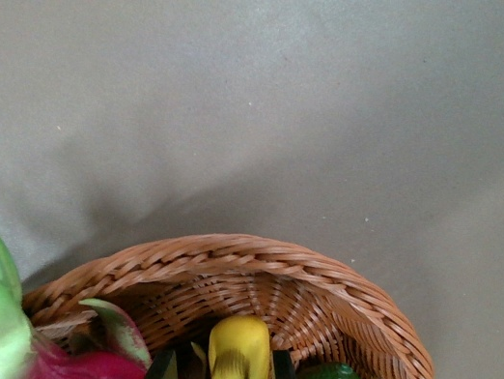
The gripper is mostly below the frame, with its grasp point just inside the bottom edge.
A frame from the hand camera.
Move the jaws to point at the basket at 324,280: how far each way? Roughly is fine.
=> 5 cm to the right; 3 cm up
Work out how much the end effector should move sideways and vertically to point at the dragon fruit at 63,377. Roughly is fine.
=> 7 cm to the left; 1 cm down
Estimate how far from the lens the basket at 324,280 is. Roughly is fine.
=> around 18 cm
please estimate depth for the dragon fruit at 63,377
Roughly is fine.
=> around 17 cm
